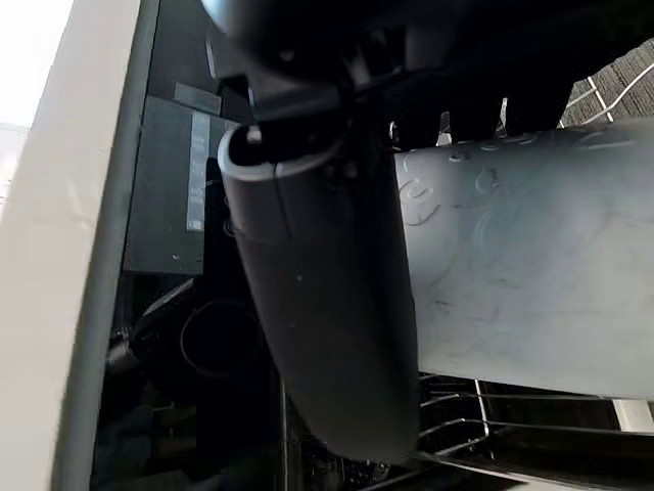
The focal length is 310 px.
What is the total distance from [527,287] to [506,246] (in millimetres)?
10

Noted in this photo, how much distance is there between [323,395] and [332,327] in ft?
0.067

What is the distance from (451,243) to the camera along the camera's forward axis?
0.077 m

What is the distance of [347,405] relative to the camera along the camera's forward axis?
71mm

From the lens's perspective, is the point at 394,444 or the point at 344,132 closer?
the point at 344,132

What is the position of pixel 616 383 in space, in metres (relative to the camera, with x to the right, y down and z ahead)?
(0.063, 0.030, 0.068)

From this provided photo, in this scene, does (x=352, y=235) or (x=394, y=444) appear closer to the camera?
(x=352, y=235)

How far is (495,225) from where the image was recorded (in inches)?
2.87

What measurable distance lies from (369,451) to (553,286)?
0.196 feet

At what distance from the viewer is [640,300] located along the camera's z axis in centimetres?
6.5

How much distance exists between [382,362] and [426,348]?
0.072 ft

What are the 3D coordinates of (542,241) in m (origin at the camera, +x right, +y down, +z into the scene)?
(0.046, -0.002, 0.069)

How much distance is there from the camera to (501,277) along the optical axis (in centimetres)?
7.2

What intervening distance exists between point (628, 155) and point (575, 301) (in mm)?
33

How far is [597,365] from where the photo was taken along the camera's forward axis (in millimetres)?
68

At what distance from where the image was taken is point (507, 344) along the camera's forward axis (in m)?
0.074

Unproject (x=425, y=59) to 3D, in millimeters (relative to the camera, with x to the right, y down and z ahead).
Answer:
(13, -27, 44)

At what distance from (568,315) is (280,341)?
2.48 inches

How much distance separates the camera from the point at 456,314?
0.077 meters

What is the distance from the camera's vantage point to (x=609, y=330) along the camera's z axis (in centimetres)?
6.6
